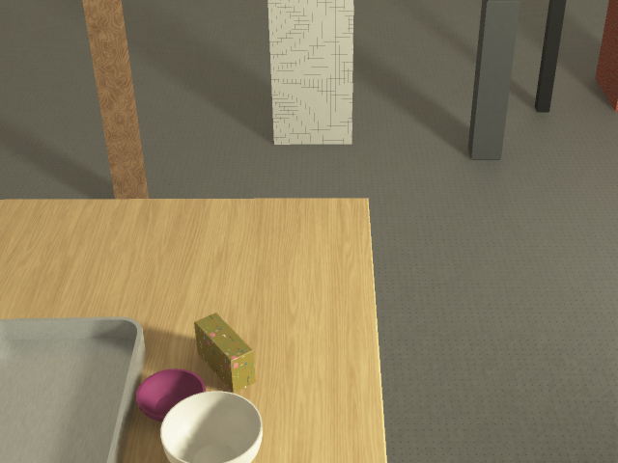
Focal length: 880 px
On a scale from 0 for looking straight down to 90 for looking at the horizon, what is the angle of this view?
56°

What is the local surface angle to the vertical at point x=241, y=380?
0°

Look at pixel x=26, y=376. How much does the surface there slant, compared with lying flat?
0°

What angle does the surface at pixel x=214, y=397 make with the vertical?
4°

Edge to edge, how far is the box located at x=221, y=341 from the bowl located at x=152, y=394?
3.0 cm

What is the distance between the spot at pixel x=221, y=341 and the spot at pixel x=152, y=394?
10.6 cm

